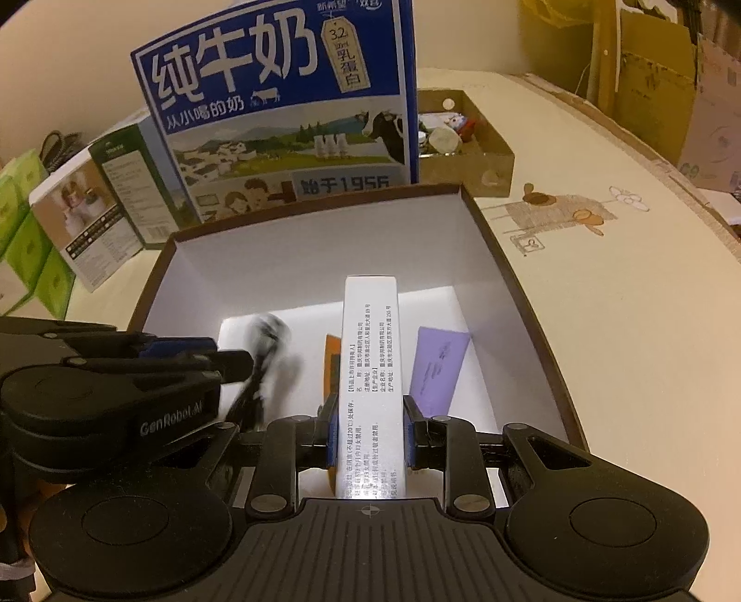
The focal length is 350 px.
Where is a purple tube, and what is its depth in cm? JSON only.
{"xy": [438, 365], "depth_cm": 26.8}
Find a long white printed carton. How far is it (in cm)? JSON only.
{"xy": [370, 370], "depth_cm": 13.1}
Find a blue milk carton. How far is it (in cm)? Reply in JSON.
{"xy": [282, 110], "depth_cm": 22.5}
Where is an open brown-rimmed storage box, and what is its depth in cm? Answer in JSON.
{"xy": [519, 298], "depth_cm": 17.9}
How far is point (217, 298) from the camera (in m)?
0.319
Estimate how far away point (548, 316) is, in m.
0.307
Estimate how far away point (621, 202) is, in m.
0.411
